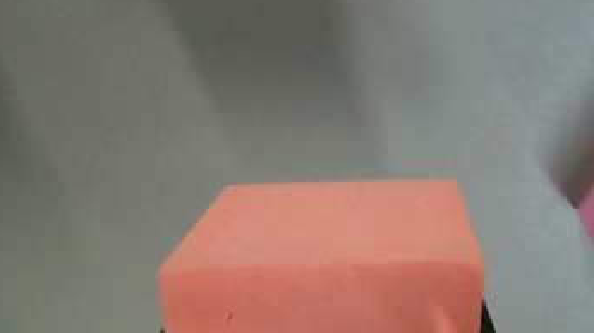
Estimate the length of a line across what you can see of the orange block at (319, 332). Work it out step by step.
Actual size ~ 5.9 cm
Endpoints: (165, 332), (478, 332)
Size in pixels = 478 - 165 = 313 px
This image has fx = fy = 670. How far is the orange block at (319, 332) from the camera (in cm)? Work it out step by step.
Distance from the camera = focal length * actual size / size in pixels = 670 * 5.9 / 313 = 12.6 cm
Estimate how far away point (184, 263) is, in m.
0.122
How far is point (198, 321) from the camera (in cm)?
12.1
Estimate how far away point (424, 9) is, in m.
0.302
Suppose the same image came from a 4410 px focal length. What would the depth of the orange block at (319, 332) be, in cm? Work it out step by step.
Distance from the camera = focal length * actual size / size in pixels = 4410 * 5.9 / 313 = 83.1 cm
